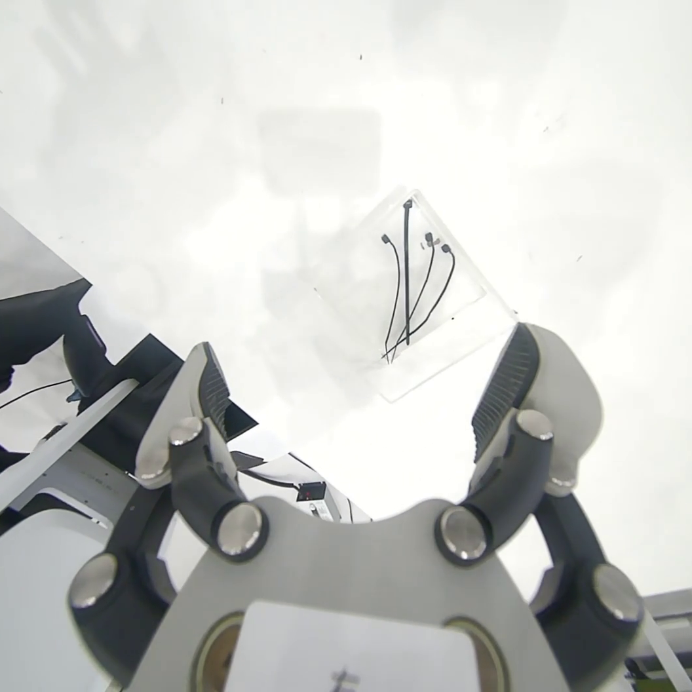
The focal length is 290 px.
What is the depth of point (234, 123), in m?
0.16
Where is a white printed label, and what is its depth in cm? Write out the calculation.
Location: (289, 647)
Endpoints: (236, 646), (473, 646)
Apparent size = 473 - 236 = 237 px
True size ≈ 3.5 cm
Depth = focal length × true size / apparent size = 290 × 3.5 / 237 = 4.3 cm
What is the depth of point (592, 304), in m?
0.19
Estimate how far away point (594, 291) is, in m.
0.19
